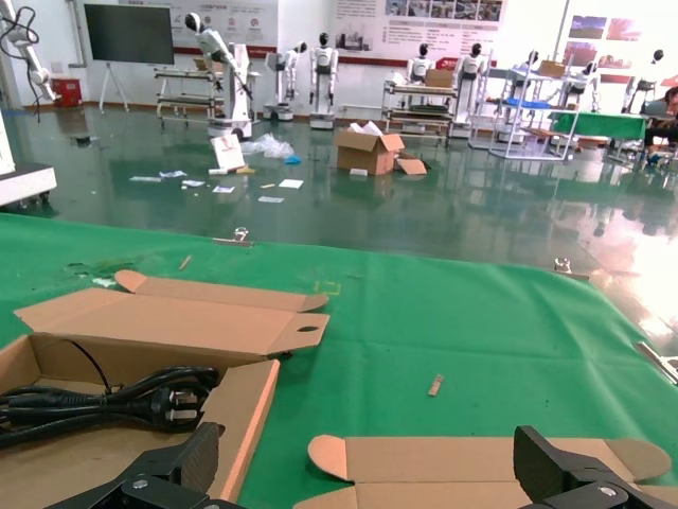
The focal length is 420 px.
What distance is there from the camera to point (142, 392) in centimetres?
36.2

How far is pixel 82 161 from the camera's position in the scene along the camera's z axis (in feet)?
12.830

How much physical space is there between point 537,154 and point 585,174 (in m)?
0.732

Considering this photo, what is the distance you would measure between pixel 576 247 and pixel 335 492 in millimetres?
3160

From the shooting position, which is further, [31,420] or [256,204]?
[256,204]

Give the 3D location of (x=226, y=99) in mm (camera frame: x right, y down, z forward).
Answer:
(-1340, -1841, 4815)

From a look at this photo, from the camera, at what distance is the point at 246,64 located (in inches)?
189.76

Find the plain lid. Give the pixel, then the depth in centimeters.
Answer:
[477,461], 35.6 centimeters

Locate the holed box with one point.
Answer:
[228, 419]

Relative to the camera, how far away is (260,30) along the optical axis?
5.518 meters

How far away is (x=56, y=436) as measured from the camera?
35.1cm

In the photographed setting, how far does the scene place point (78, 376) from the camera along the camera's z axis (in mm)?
410

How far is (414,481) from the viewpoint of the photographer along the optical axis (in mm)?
333

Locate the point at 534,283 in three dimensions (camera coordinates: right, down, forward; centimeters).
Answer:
(31.2, 4.3, 66.8)

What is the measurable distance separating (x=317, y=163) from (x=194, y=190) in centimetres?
140.8

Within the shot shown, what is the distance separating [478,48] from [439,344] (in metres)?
5.788

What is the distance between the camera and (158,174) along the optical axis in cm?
375.9

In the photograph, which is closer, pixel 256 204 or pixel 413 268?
pixel 413 268

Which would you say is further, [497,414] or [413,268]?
[413,268]
